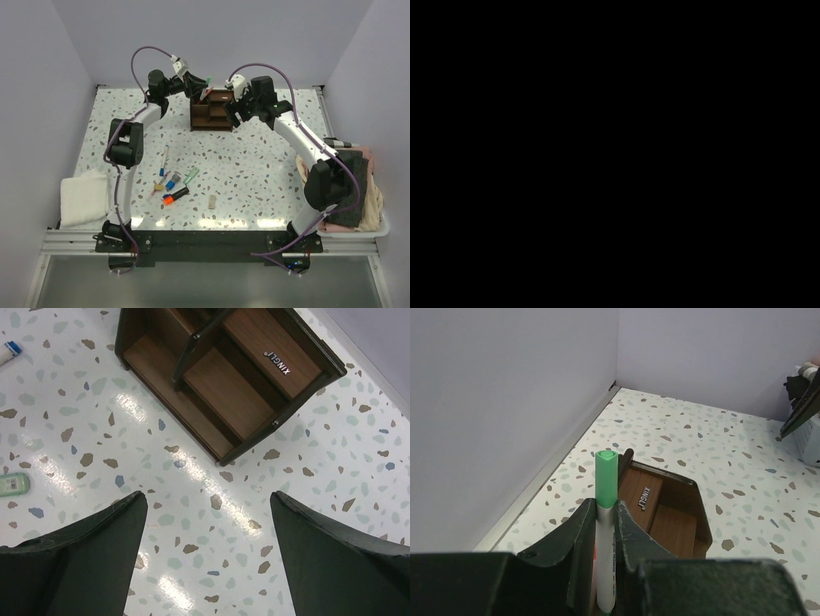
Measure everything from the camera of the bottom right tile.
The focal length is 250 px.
Tell me if the tool tip is pointed at the green-capped marker located at (606, 476) with no more than 10 mm of miss.
Options: Yes | No
No

